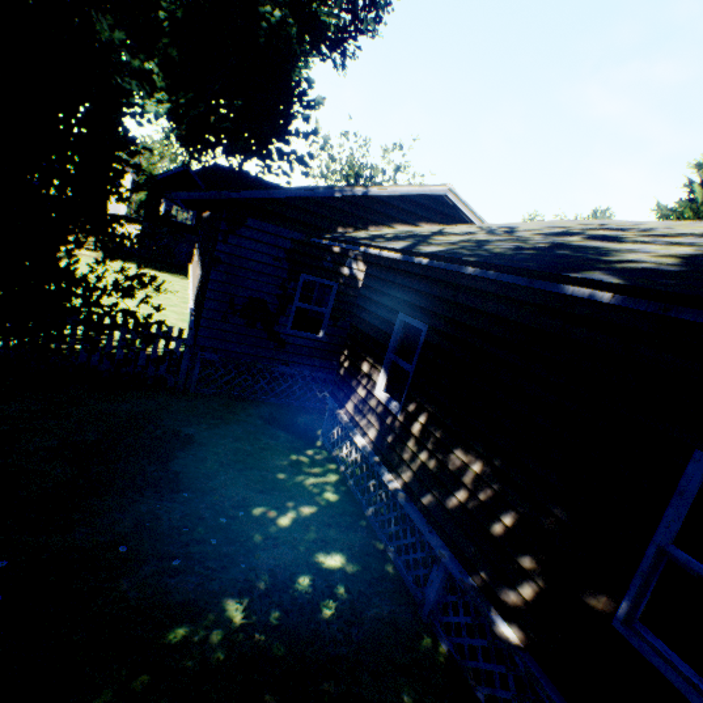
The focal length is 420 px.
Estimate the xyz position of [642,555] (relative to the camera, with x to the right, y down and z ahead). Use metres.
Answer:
(2.30, 1.62, 3.26)

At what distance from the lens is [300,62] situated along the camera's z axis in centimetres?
2152

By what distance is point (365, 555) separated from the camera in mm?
6413

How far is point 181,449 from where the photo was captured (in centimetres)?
790

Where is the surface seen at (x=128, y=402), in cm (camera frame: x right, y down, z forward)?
(-478, 110, 915)

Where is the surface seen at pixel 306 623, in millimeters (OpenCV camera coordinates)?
(-524, 3219, 4964)

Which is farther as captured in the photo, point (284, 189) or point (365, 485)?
point (284, 189)

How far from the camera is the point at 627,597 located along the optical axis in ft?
10.8

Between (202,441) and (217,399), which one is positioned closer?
(202,441)

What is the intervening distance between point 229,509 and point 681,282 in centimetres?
637

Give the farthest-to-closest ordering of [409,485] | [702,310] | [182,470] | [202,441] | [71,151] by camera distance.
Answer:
1. [202,441]
2. [182,470]
3. [409,485]
4. [71,151]
5. [702,310]

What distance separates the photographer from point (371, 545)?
6.69m

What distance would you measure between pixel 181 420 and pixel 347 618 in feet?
18.2

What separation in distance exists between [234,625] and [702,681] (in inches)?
168

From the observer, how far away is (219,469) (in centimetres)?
761

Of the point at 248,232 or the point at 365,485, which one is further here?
the point at 248,232

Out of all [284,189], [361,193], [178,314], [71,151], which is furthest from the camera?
[178,314]

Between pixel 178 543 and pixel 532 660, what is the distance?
4.38m

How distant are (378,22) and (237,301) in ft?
70.8

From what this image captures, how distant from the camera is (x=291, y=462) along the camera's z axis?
8.55 m

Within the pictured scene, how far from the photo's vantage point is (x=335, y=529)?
6837mm

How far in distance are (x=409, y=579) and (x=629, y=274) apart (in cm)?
513

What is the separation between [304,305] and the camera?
10914 millimetres
